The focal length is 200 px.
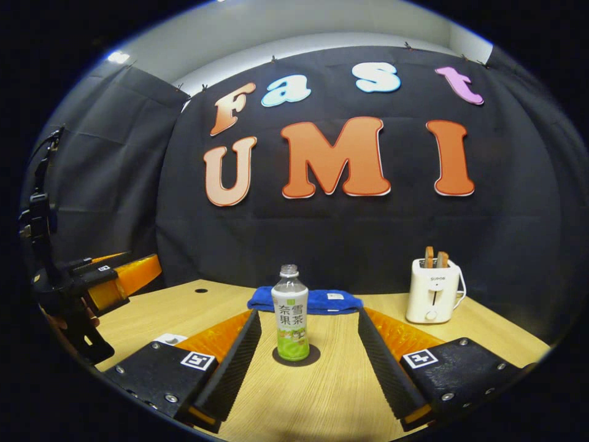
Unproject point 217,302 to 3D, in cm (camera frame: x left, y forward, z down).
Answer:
(27.1, 58.9, 31.4)

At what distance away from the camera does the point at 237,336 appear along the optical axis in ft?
0.320

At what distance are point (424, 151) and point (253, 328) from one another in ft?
2.227

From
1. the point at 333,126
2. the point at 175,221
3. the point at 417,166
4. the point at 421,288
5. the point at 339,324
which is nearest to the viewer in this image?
the point at 421,288

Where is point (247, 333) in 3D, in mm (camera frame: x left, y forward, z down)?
(32, 104, 81)

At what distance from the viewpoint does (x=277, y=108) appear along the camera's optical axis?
0.718 m

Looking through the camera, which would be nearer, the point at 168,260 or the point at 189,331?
the point at 189,331

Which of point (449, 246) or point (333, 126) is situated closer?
point (449, 246)

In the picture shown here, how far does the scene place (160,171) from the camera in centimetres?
97.8

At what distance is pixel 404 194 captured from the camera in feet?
1.741

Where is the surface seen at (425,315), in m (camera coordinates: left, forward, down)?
(-0.300, 0.331, 0.248)

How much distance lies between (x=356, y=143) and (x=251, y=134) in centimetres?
45.0

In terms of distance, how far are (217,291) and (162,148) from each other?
3.434 feet

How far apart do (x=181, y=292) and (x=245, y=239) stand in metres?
0.378

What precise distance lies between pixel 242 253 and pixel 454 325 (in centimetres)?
76.8

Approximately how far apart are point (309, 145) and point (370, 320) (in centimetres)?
65.9

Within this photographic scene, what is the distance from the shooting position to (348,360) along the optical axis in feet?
0.877

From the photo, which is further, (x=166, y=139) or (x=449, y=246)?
(x=166, y=139)

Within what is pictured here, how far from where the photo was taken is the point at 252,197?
2.425 ft

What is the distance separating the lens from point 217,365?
0.064 meters

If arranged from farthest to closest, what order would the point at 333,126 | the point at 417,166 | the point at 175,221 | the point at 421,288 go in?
1. the point at 175,221
2. the point at 333,126
3. the point at 417,166
4. the point at 421,288

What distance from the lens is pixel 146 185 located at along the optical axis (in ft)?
2.881

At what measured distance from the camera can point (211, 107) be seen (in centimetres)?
89.7
